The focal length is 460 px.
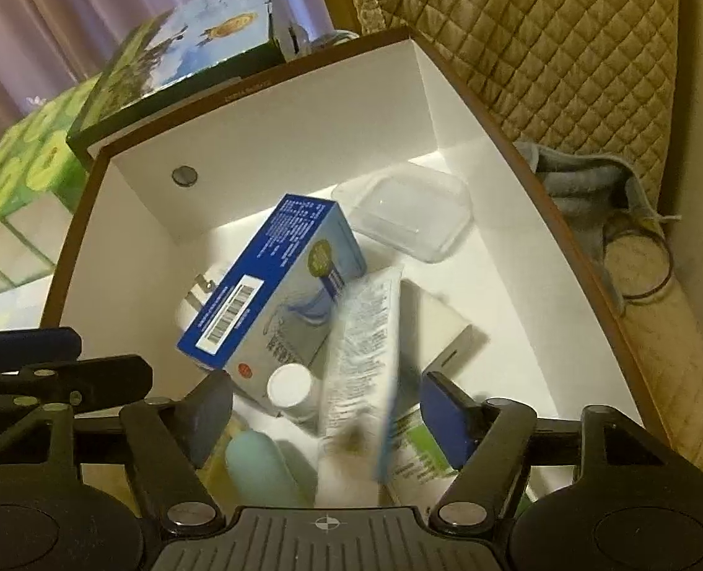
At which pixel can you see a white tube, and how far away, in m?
(359, 374), 0.233 m

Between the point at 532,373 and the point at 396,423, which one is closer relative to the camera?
the point at 396,423

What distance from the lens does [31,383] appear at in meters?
0.115

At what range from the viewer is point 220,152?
1.083 feet

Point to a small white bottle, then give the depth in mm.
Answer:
(291, 389), 230 mm

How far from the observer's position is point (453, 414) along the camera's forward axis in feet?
0.356

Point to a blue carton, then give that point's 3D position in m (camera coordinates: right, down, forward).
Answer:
(266, 287), at (-0.046, 0.001, 0.247)

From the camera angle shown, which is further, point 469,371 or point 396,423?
point 469,371

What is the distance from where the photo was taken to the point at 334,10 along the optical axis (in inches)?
19.23

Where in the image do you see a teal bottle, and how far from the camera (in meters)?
(257, 464), 0.224 meters

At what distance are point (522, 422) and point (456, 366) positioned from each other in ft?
0.582

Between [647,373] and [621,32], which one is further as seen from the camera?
[647,373]

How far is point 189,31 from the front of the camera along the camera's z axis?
14.99 inches

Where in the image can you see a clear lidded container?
[406, 210]

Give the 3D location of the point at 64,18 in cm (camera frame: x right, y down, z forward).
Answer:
(-87.2, -81.9, 104.6)

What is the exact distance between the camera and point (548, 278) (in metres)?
0.187

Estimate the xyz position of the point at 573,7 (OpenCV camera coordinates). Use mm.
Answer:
(261, -314, 417)

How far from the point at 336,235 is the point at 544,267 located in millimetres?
131

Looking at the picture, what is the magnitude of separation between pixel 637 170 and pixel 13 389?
71.1cm

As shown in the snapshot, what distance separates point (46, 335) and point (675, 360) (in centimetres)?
66.4

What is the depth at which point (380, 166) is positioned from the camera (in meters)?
0.368

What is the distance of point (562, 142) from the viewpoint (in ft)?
1.797
